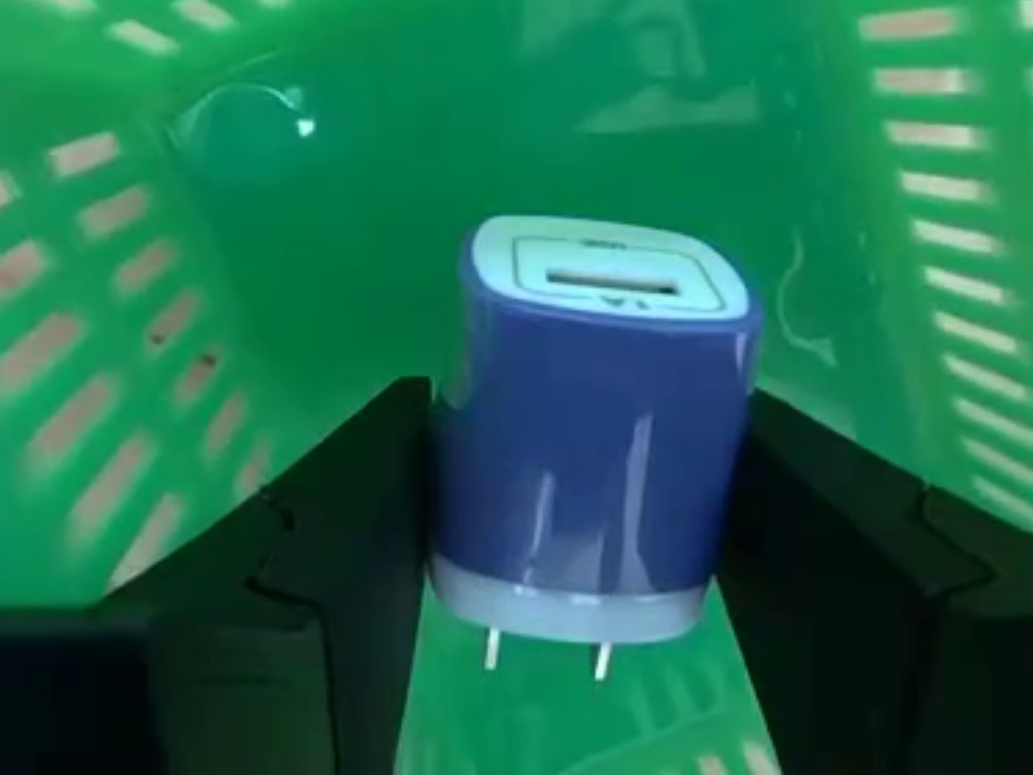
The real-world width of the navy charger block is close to 29 millimetres.
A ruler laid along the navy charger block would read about 43 millimetres.
